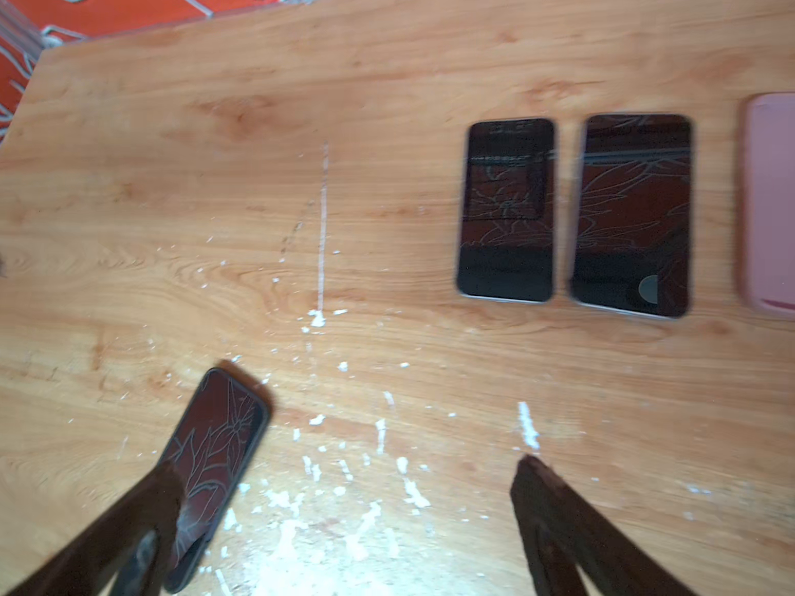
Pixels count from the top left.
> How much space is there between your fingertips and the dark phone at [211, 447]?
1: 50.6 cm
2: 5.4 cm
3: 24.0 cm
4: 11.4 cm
3
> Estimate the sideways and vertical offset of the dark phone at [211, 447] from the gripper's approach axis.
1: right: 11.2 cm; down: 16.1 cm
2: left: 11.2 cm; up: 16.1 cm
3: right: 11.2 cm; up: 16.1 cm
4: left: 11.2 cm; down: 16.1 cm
4
